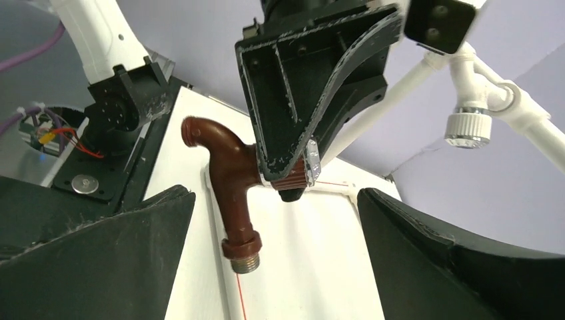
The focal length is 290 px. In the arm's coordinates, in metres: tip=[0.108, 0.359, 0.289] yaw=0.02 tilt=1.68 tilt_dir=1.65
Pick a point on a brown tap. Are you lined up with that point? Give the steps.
Brown tap: pixel (234, 168)
Where the gripper would land, going straight down: below the picture
Error right in the picture ≈ -0.016 m
Error up in the picture ≈ 0.029 m
Picture right, in the arm's axes = (cos(yaw), sin(yaw)) = (cos(0.02), sin(0.02)) = (1.000, 0.020)
Picture up, in the arm's axes = (-sin(yaw), cos(yaw)) = (-0.020, 1.000)
Move = error right × picture right + error up × picture up = -0.016 × (1.000, 0.020) + 0.029 × (-0.020, 1.000) = (-0.017, 0.029) m
Goal = tip + move = (0.108, 0.359) + (-0.017, 0.029) = (0.091, 0.388) m
Length of the move = √((-0.017)² + 0.029²) = 0.034 m
Lined up (within 0.02 m)? 0.034 ≥ 0.02, so no
